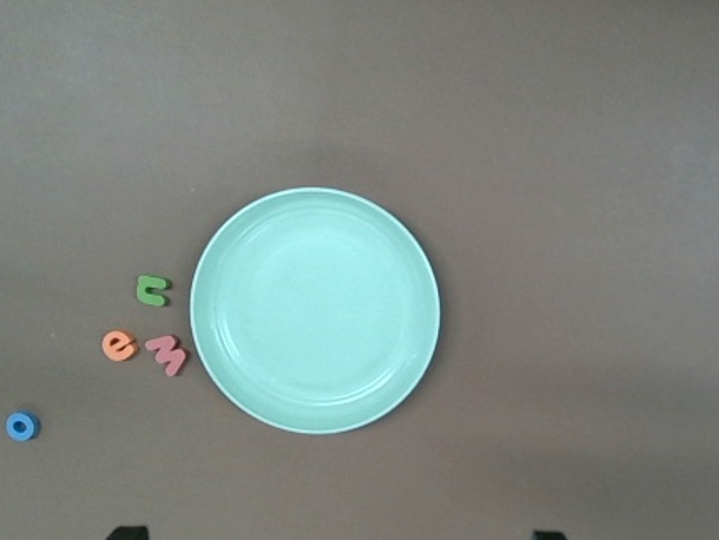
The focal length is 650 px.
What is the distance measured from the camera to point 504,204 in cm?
51.8

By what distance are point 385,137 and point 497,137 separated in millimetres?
89

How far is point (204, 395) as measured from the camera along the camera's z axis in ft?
1.83

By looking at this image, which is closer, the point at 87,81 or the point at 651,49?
the point at 651,49

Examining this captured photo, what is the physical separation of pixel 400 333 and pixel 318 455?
131mm

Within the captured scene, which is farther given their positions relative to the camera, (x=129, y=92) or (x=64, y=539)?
(x=64, y=539)

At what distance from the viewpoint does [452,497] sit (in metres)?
0.55

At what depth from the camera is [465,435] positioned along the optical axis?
54.0 centimetres

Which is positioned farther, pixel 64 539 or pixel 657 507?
pixel 64 539

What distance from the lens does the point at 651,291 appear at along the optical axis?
51.5 centimetres

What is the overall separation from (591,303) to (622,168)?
11.0 centimetres

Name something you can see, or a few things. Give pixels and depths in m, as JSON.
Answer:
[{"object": "green plate", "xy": [315, 311], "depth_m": 0.534}]

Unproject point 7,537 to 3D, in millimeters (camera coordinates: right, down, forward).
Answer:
(-322, 245, 588)

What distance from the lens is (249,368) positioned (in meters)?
0.54

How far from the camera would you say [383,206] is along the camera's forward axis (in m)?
0.53

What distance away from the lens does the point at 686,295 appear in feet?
1.68

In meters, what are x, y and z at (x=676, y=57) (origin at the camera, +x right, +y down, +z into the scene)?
(0.245, -0.164, 0.497)

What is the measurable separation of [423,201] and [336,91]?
111 millimetres
